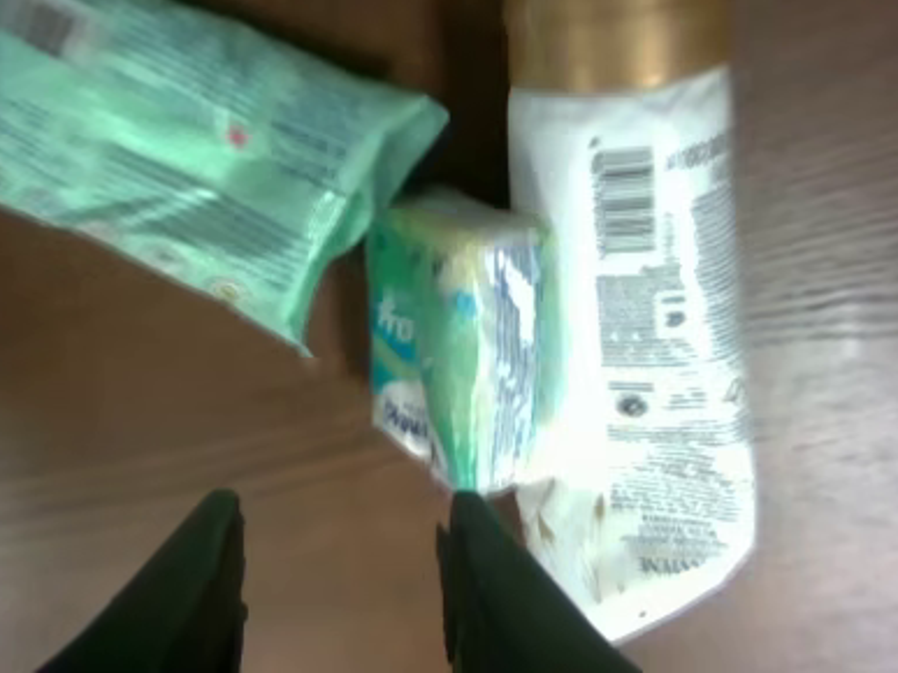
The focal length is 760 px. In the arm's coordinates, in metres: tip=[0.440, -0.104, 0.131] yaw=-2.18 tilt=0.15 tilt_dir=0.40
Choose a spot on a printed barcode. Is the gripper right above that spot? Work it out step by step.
Printed barcode: pixel (620, 163)
Where the gripper would land: (394, 242)
Gap right in the picture ≈ 0.052 m
Gap up in the picture ≈ 0.025 m
Picture right, in the arm's axes = (cos(yaw), sin(yaw)) = (cos(-2.18), sin(-2.18)) = (-0.572, -0.820)
Picture up, in the arm's axes = (-sin(yaw), cos(yaw)) = (0.820, -0.572)
Move = gap right × picture right + gap up × picture up = 0.052 × (-0.572, -0.820) + 0.025 × (0.820, -0.572) = (-0.009, -0.057) m
Goal = tip + move = (0.440, -0.104) + (-0.009, -0.057) = (0.431, -0.161) m
Length of the move = √((-0.009)² + (-0.057)²) = 0.058 m
Lined up (within 0.02 m)? 0.058 ≥ 0.02, so no
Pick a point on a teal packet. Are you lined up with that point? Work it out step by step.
Teal packet: pixel (455, 254)
Where the gripper would land: (394, 242)
Gap right in the picture ≈ 0.015 m
Gap up in the picture ≈ 0.002 m
Picture right, in the arm's axes = (cos(yaw), sin(yaw)) = (cos(-2.18), sin(-2.18)) = (-0.572, -0.820)
Picture up, in the arm's axes = (-sin(yaw), cos(yaw)) = (0.820, -0.572)
Move = gap right × picture right + gap up × picture up = 0.015 × (-0.572, -0.820) + 0.002 × (0.820, -0.572) = (-0.007, -0.013) m
Goal = tip + move = (0.440, -0.104) + (-0.007, -0.013) = (0.433, -0.117) m
Length of the move = √((-0.007)² + (-0.013)²) = 0.015 m
Lined up (within 0.02 m)? 0.015 < 0.02, so yes
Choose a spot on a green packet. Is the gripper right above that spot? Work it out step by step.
Green packet: pixel (151, 128)
Where the gripper would land: (394, 242)
Gap right in the picture ≈ -0.062 m
Gap up in the picture ≈ 0.028 m
Picture right, in the arm's axes = (cos(yaw), sin(yaw)) = (cos(-2.18), sin(-2.18)) = (-0.572, -0.820)
Picture up, in the arm's axes = (-sin(yaw), cos(yaw)) = (0.820, -0.572)
Move = gap right × picture right + gap up × picture up = -0.062 × (-0.572, -0.820) + 0.028 × (0.820, -0.572) = (0.058, 0.035) m
Goal = tip + move = (0.440, -0.104) + (0.058, 0.035) = (0.498, -0.069) m
Length of the move = √(0.058² + 0.035²) = 0.068 m
Lined up (within 0.02 m)? 0.068 ≥ 0.02, so no
